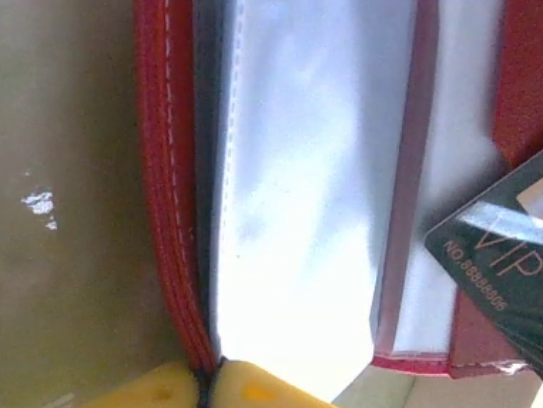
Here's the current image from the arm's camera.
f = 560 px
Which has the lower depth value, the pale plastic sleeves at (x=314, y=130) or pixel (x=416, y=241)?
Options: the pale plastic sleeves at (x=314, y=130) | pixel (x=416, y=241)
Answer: the pale plastic sleeves at (x=314, y=130)
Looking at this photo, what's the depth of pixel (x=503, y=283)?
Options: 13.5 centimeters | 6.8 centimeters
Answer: 13.5 centimeters
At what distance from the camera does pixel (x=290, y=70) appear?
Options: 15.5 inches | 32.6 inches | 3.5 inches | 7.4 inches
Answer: 3.5 inches
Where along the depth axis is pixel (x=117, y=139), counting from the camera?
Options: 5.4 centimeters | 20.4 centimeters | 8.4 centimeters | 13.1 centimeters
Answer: 8.4 centimeters
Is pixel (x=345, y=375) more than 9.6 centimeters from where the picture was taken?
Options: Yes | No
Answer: Yes
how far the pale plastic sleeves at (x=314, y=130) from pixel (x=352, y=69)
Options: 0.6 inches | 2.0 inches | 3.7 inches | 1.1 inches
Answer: 0.6 inches
